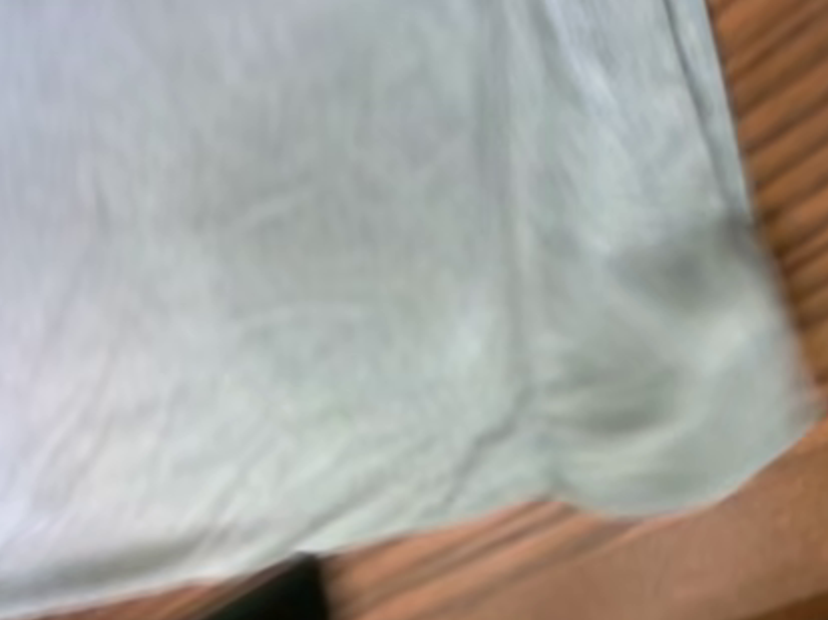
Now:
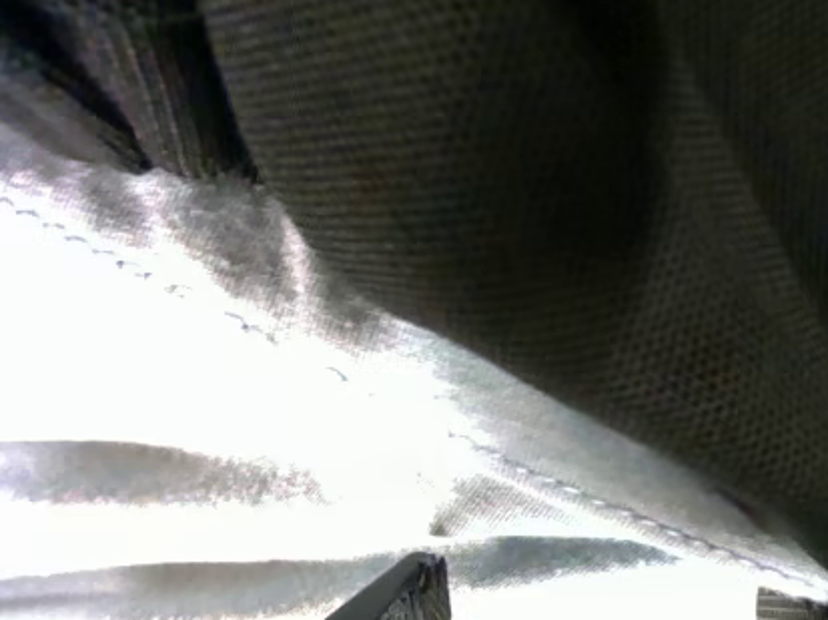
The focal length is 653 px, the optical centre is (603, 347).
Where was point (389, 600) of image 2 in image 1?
on the gripper
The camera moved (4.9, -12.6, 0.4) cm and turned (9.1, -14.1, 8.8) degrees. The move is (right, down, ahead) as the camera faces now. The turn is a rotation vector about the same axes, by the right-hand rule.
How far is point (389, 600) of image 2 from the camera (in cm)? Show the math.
Match in image 1: it moves with the camera, so can't triangulate
Estimated depth ≈ 7.5 cm
